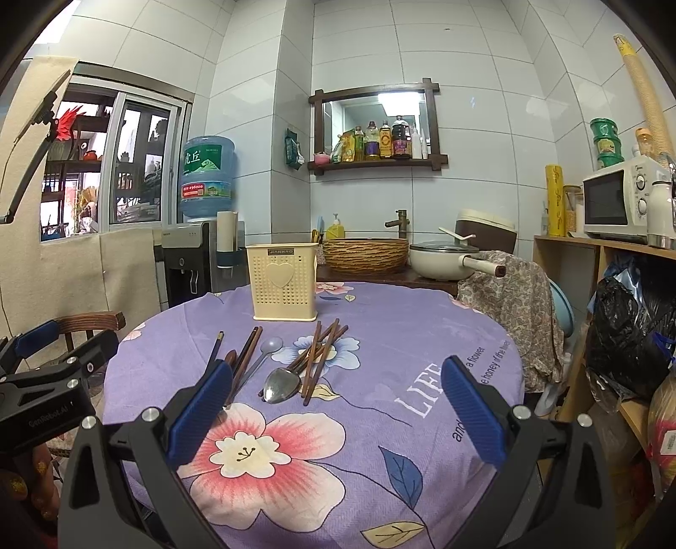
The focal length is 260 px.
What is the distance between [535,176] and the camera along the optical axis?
1006 millimetres

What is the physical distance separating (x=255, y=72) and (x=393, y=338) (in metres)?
1.487

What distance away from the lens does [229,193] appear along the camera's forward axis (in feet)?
3.595

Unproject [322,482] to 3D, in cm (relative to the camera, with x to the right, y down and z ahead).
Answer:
(-1.1, 14.5, 15.2)

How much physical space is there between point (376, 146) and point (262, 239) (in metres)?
0.754

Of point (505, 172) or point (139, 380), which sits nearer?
point (139, 380)

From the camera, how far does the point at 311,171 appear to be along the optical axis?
56.59 inches

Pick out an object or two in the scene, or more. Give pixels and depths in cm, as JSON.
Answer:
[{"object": "chopsticks", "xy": [323, 357], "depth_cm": 35.9}, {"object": "holder", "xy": [284, 282], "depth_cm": 50.6}]

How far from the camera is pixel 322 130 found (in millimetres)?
1344

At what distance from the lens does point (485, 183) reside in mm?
1128

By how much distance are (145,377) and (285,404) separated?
0.688ft

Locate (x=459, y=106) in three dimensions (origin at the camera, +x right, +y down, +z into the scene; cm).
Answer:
(67.8, -99.9, 106.5)

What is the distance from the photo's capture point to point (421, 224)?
129.7 centimetres

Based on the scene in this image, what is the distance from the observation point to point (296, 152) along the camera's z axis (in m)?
1.165

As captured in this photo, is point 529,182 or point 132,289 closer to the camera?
point 132,289

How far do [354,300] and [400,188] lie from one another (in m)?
0.894

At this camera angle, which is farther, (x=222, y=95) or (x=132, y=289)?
(x=222, y=95)

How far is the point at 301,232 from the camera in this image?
141.8 centimetres
